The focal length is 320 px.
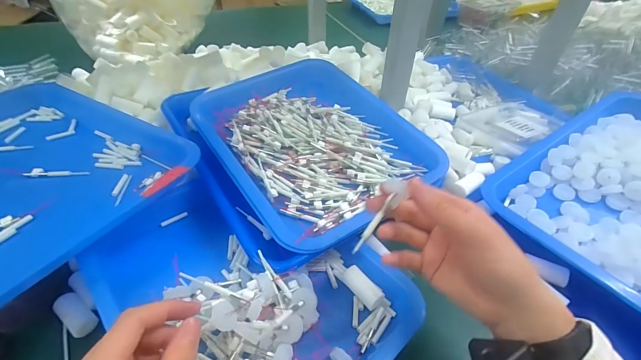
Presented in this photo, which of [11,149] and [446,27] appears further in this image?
[446,27]

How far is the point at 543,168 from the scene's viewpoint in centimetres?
40.0

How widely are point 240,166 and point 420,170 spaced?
21.2cm

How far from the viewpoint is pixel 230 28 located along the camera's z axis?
6.004 feet

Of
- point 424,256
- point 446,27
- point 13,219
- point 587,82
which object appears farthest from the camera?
point 446,27

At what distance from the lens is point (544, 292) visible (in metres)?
0.208

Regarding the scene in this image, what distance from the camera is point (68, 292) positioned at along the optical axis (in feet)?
1.005

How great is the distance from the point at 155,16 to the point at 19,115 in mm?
319

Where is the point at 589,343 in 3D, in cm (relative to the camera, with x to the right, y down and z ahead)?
(16.3, 9.9, 19.6)

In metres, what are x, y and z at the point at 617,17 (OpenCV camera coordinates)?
(0.824, -0.450, 0.897)

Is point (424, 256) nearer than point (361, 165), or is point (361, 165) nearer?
point (424, 256)

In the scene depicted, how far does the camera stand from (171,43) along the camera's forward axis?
67.5 centimetres

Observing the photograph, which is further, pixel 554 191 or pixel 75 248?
pixel 554 191

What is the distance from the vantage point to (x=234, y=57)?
592 mm

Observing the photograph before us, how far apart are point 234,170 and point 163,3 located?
477mm

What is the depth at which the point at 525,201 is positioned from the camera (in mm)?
377

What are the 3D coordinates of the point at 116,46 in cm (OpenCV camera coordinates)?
(-39.3, -25.6, 62.2)

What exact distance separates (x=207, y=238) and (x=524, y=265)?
1.052ft

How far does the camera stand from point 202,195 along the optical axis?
1.272 feet

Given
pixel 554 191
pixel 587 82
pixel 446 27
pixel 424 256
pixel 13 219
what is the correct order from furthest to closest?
pixel 446 27
pixel 587 82
pixel 554 191
pixel 13 219
pixel 424 256

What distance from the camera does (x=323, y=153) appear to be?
38.1 cm

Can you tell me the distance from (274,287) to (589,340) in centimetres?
21.6

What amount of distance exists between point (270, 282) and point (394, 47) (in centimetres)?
36.2
